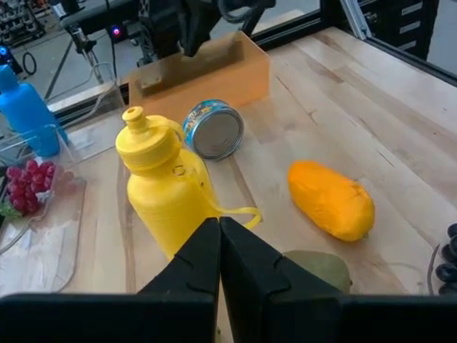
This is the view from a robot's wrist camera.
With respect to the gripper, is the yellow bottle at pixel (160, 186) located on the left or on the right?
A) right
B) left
B
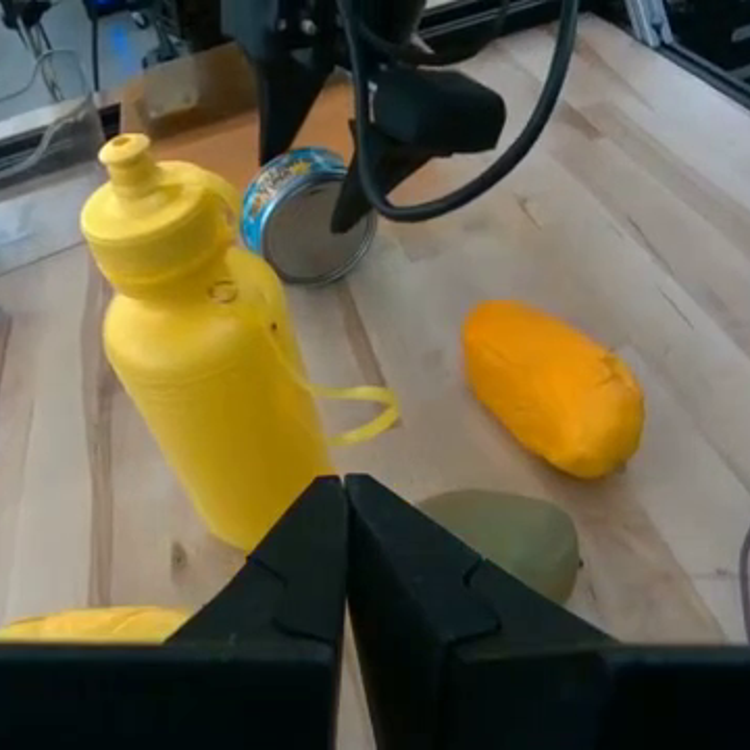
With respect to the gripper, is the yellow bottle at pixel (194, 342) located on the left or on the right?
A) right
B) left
B
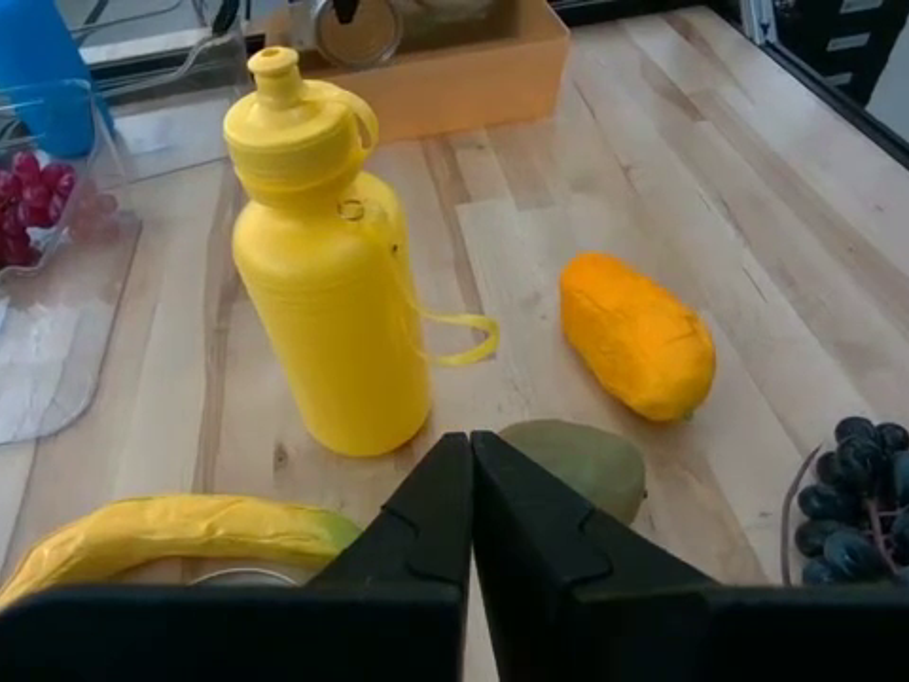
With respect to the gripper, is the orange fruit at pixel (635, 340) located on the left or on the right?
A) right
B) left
A
